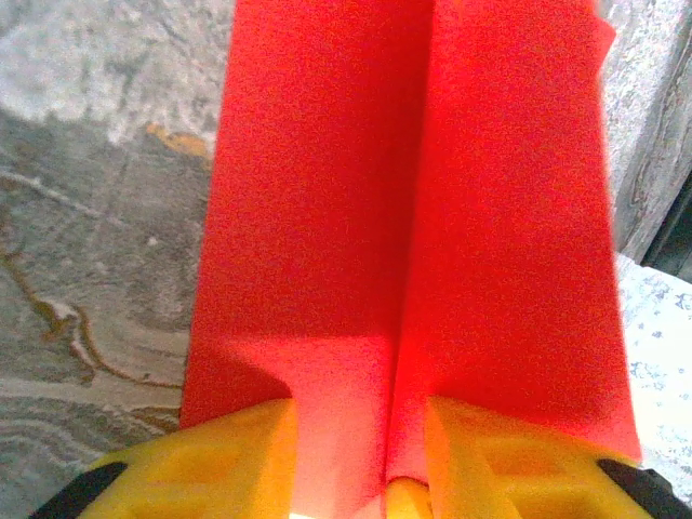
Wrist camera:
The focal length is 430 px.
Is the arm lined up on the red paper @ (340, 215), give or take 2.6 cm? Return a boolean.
false

